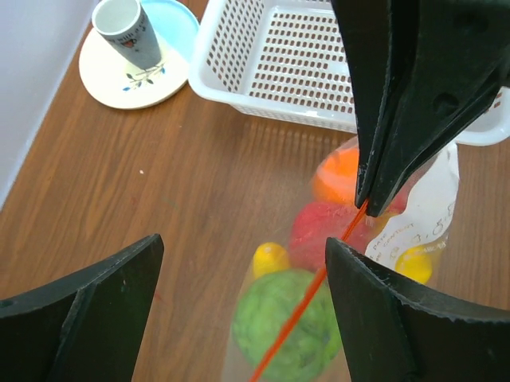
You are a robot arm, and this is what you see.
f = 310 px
the bag at (404, 239) forward distance from tips along the gripper's pointing direction (centimeters): 3.2
the bag at (404, 239) horizontal side vs hand: right
